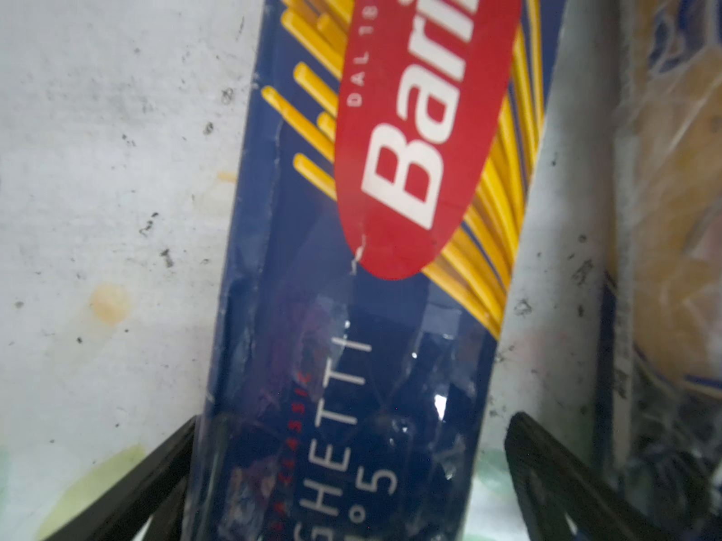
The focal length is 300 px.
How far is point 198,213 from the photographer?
9.8cm

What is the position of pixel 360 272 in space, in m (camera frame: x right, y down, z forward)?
(0.000, 0.000, 0.062)

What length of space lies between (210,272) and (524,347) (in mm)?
110

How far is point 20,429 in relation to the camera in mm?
101

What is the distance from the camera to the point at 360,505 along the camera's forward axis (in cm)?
6.6

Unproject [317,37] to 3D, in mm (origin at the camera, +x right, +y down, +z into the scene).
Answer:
(-9, -44, 60)

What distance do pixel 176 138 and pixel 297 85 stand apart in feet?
0.192

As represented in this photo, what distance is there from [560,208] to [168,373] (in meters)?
0.143

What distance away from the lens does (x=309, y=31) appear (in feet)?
0.198

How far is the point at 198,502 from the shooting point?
0.226ft

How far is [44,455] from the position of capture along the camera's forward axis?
10.2cm

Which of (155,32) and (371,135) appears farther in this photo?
(155,32)

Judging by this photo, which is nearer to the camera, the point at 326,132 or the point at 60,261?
the point at 326,132

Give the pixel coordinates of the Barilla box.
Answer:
(361, 350)

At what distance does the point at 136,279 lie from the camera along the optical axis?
9.9 centimetres

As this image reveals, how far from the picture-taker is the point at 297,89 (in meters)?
0.061

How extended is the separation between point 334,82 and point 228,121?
5.3cm
